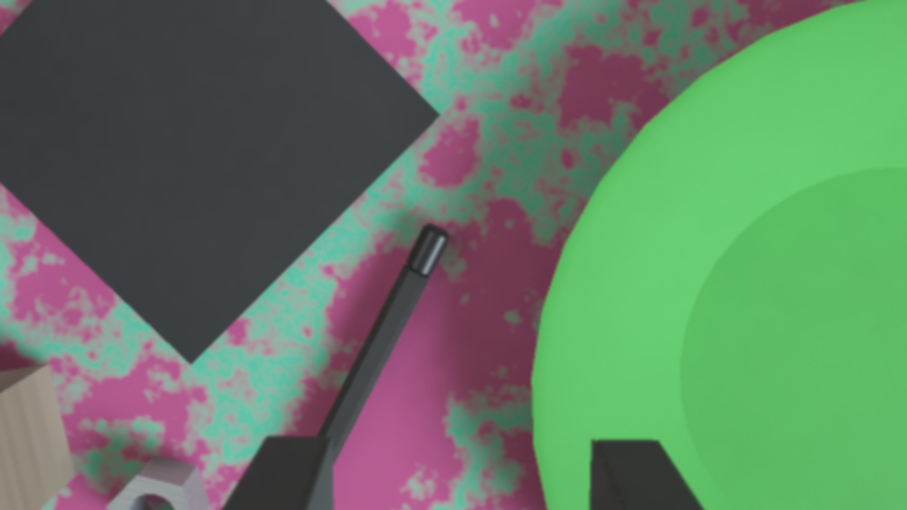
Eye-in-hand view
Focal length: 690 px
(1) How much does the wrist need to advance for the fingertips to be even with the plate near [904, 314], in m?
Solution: Around 0.063 meters
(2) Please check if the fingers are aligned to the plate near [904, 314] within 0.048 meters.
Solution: No
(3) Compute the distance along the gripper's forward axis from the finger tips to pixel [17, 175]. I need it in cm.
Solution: Around 6.6 centimeters
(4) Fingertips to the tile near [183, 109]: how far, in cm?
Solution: Around 10.8 centimeters
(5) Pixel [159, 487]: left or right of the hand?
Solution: Left
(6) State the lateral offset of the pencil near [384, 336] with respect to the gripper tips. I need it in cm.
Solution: Left: 1.7 centimeters
